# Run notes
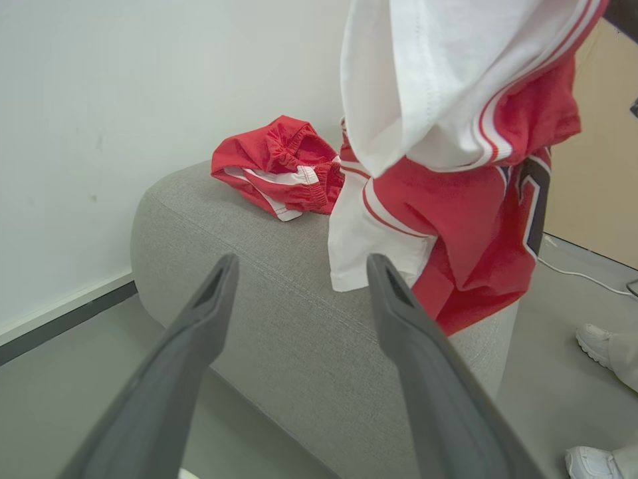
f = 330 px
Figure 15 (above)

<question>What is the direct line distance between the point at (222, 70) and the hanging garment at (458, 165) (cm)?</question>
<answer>64.0</answer>
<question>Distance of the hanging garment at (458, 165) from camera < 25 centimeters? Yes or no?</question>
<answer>Yes</answer>
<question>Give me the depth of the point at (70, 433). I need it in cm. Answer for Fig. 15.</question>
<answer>44.5</answer>
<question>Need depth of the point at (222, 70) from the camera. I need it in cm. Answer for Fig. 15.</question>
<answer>66.6</answer>
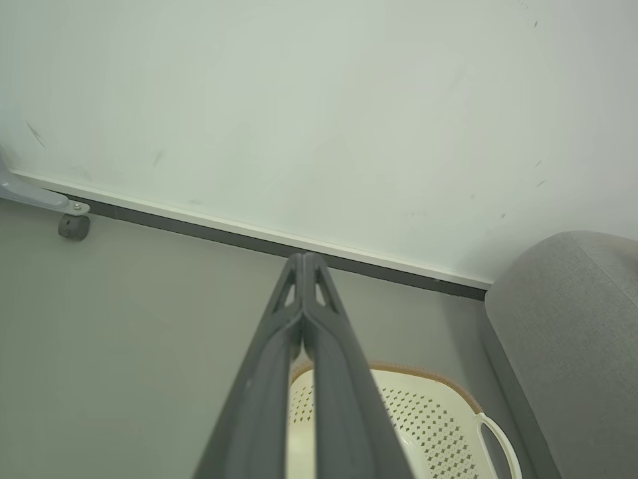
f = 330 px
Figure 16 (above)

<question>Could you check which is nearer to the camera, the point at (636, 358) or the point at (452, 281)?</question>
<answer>point at (636, 358)</answer>
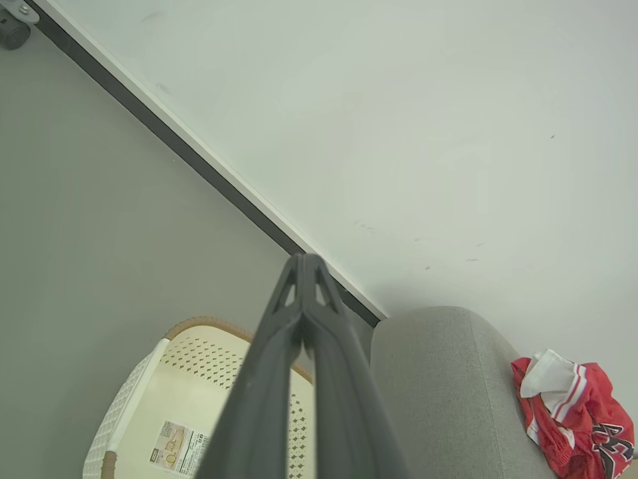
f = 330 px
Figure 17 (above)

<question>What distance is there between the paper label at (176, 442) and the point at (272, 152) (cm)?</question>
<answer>53.8</answer>
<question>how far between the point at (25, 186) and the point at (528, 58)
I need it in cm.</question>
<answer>78.5</answer>
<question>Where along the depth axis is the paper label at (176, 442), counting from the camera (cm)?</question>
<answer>44.8</answer>
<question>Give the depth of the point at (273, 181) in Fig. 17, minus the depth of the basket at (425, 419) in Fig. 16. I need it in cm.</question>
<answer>20.6</answer>
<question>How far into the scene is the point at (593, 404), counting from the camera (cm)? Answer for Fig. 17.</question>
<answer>48.2</answer>
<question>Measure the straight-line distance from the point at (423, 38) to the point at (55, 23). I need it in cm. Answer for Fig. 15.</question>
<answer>51.9</answer>
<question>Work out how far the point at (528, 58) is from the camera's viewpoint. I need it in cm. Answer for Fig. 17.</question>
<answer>51.5</answer>
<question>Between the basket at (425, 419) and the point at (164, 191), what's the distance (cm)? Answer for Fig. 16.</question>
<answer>67.6</answer>
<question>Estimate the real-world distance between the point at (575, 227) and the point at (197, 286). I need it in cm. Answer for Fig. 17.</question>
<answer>76.5</answer>
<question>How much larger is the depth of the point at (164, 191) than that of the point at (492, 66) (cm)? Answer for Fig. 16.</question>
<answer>13.5</answer>
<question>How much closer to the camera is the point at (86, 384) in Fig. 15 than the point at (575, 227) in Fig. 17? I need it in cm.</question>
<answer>16.1</answer>
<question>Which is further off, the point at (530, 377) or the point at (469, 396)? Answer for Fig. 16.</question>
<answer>point at (530, 377)</answer>
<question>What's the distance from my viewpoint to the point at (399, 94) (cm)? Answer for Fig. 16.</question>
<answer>59.6</answer>
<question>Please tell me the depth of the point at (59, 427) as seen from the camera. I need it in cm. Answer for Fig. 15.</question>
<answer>44.7</answer>
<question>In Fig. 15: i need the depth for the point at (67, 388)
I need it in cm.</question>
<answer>49.5</answer>
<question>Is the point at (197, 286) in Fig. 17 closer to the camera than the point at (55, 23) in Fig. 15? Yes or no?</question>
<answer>No</answer>
